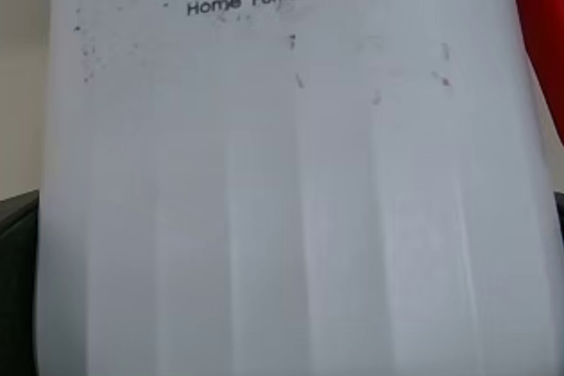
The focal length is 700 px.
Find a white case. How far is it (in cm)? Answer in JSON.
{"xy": [305, 310], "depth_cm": 6.7}
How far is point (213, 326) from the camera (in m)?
0.068
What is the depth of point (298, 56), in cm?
7.7
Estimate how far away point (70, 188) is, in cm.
7.9
